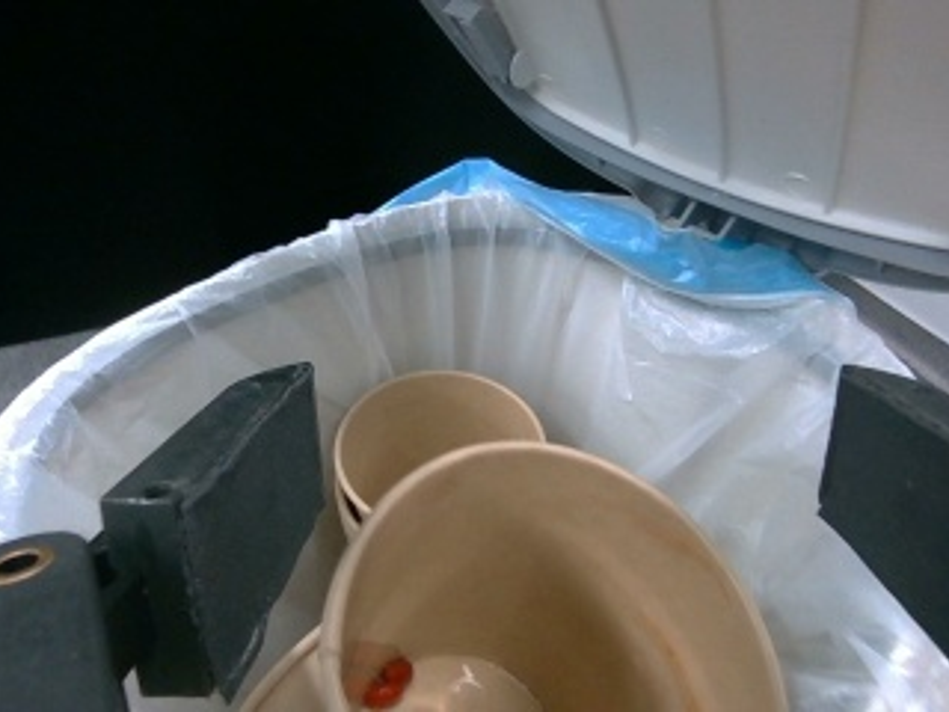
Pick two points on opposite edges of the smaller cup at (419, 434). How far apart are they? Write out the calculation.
Real size ≈ 7.3 cm
Endpoints: (337, 476), (509, 389)
Size in pixels = sqrt((509 - 337)^2 + (476 - 389)^2) = 193 px
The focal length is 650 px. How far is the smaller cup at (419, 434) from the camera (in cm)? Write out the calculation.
Distance from the camera = focal length * real size / size in pixels = 650 * 7.3 / 193 = 24.6 cm
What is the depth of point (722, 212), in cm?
20.4
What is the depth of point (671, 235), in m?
0.20
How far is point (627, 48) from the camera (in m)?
0.17
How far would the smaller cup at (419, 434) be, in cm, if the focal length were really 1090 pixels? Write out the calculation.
Distance from the camera = focal length * real size / size in pixels = 1090 * 7.3 / 193 = 41.2 cm
